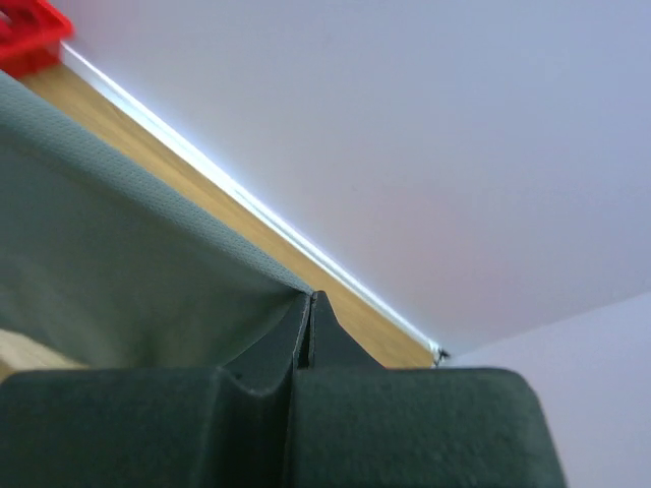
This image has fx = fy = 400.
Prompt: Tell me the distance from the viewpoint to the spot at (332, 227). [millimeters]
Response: I'd estimate 713 mm.

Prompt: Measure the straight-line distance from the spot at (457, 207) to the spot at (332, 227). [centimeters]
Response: About 22.8 cm apart.

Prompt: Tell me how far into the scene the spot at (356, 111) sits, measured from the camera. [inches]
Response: About 21.2 in.

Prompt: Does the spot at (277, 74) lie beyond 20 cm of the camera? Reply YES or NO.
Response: YES

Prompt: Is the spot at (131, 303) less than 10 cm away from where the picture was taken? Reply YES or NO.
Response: NO

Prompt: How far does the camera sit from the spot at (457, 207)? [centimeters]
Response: It's roughly 57.2 cm from the lens.

